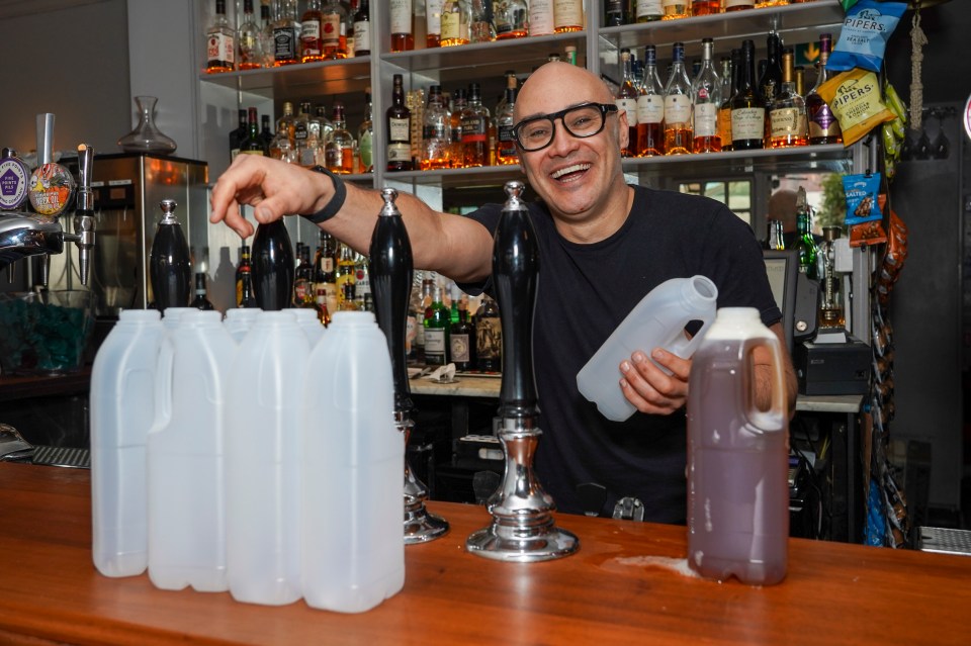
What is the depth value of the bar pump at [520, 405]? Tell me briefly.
Approximately 139 cm.
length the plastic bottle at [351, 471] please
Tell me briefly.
I'd guess 29 cm.
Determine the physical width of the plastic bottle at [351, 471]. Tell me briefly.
Best guess: 10 cm.
